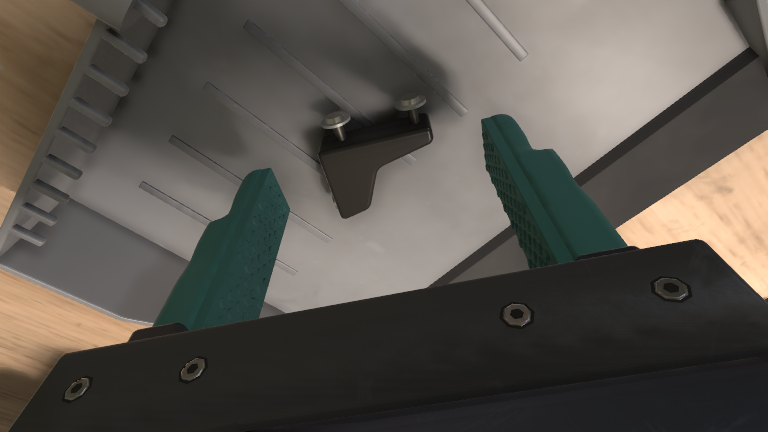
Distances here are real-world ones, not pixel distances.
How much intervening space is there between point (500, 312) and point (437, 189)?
0.439ft

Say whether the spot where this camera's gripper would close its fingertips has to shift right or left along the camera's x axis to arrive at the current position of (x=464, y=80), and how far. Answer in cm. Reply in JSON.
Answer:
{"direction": "right", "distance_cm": 3.3}

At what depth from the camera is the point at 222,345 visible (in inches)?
2.66

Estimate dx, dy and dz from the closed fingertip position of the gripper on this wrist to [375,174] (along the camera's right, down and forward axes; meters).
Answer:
(-0.002, 0.001, 0.015)

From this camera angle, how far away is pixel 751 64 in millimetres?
157

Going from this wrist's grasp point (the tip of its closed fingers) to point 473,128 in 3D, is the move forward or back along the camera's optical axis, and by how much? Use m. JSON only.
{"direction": "forward", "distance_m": 0.022}

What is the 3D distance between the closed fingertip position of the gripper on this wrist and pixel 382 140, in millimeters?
13

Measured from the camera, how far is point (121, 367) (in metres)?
0.07

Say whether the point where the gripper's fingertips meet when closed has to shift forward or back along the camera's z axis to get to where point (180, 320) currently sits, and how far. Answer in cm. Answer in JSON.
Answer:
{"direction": "back", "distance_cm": 5.8}

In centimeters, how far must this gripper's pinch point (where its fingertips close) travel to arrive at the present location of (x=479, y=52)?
5.8

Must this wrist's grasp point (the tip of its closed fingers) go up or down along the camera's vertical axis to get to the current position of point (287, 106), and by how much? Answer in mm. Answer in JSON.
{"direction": "up", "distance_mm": 26}

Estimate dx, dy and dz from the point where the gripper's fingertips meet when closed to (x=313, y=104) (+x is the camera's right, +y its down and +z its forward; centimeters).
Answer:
(-2.7, -2.7, 1.5)

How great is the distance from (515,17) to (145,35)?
0.425 ft

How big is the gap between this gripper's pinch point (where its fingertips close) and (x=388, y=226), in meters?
0.06

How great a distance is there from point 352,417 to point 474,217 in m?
0.16

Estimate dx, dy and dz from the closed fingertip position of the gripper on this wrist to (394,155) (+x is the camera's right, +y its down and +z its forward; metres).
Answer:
(0.006, -0.006, 0.010)

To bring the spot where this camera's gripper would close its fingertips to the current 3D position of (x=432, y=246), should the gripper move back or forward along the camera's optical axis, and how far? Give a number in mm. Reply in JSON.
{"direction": "forward", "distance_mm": 59}

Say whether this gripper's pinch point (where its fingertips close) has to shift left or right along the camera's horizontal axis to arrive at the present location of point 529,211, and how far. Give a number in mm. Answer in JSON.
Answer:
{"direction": "right", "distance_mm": 36}

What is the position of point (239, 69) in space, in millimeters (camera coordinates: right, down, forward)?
(-55, -56, 158)

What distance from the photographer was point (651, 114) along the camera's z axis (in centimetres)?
17.1
